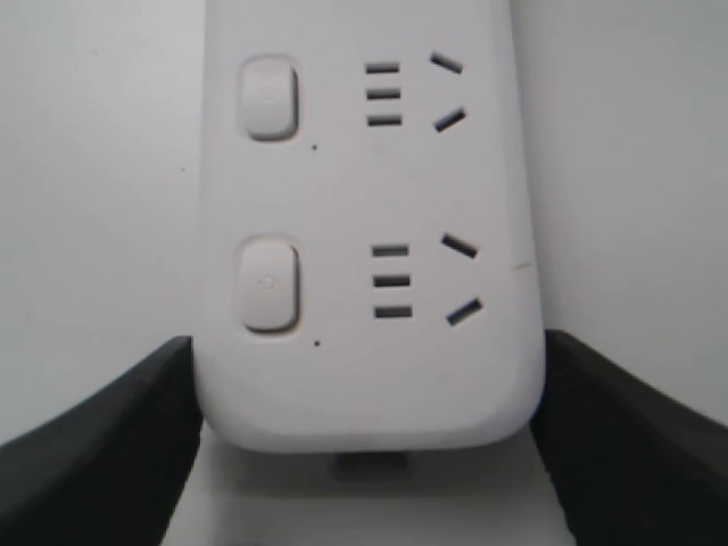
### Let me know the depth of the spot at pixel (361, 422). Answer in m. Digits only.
0.11

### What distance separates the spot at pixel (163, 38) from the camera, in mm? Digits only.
160

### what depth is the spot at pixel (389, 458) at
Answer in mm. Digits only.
133

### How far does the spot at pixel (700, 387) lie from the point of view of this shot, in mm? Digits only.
135

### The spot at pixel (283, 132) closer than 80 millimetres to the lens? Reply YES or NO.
NO.

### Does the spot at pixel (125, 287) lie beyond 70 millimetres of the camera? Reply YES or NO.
YES.

